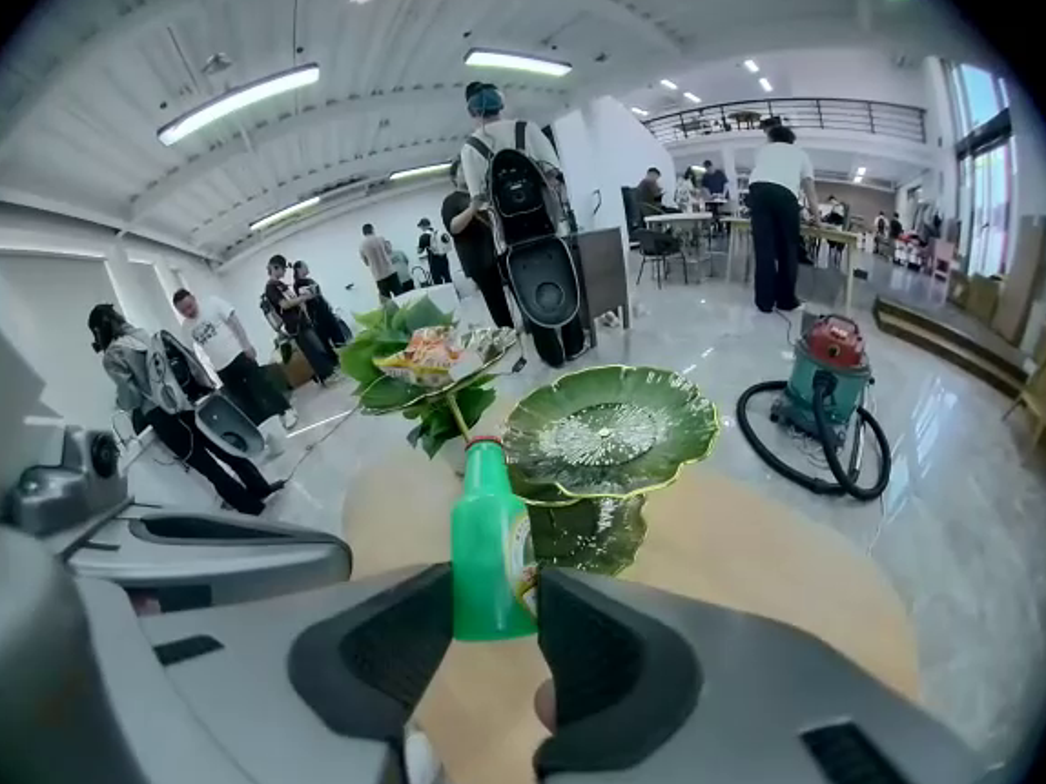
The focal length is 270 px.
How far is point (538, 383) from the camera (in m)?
1.64
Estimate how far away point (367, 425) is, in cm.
187.5
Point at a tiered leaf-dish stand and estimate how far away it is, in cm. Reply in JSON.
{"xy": [613, 436], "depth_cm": 26.2}
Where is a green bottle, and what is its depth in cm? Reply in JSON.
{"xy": [489, 551], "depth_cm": 10.2}
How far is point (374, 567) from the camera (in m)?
0.39
